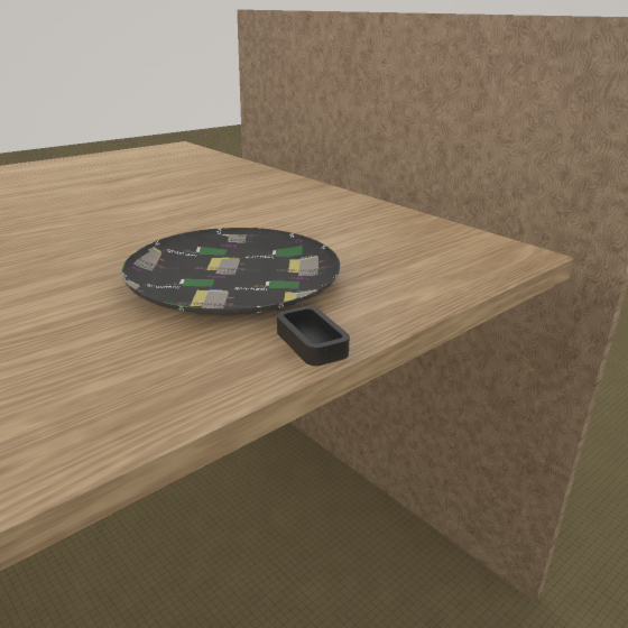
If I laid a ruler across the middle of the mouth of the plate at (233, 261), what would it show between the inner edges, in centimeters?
22.4 cm.
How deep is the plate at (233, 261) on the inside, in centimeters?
1.6 cm.
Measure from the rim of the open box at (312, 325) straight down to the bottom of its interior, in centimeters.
1.2 cm.
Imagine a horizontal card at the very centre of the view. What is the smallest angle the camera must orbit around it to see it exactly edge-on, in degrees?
27°.
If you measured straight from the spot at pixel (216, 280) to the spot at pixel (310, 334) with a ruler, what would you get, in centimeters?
15.4 cm.
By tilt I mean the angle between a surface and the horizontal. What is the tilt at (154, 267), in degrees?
15°.
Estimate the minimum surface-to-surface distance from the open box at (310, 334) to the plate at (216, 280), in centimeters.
1.0 cm.
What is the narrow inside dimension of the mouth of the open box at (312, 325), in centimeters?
2.9 cm.
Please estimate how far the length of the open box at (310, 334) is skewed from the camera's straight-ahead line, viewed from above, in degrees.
29°.
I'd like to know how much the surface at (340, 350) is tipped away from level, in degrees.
90°.
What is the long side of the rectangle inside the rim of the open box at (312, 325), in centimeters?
6.1 cm.
